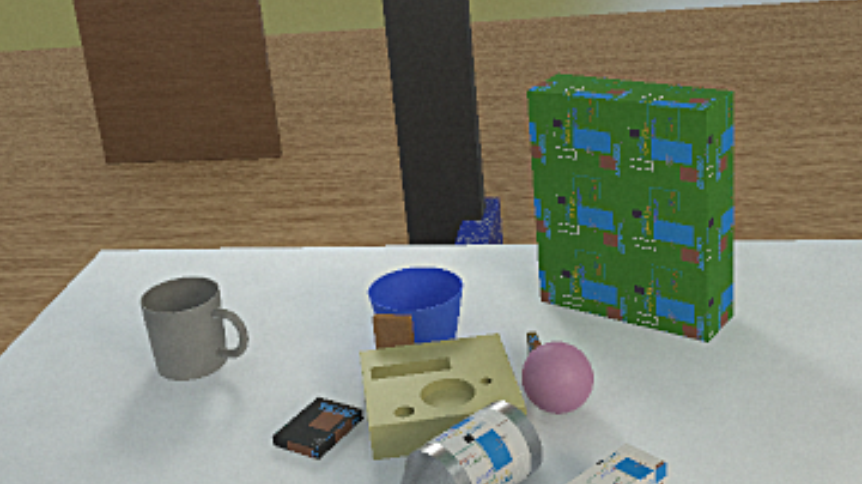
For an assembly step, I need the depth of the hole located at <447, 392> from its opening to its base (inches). 0.5 in.
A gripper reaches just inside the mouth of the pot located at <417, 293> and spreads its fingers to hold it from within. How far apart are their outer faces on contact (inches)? 3.9 in.
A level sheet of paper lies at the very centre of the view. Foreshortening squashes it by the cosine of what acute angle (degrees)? 66°.
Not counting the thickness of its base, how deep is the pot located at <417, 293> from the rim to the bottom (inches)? 2.4 in.
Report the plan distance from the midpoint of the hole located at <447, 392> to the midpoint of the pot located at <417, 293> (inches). 6.5 in.
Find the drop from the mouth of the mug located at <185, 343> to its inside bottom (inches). 3.0 in.
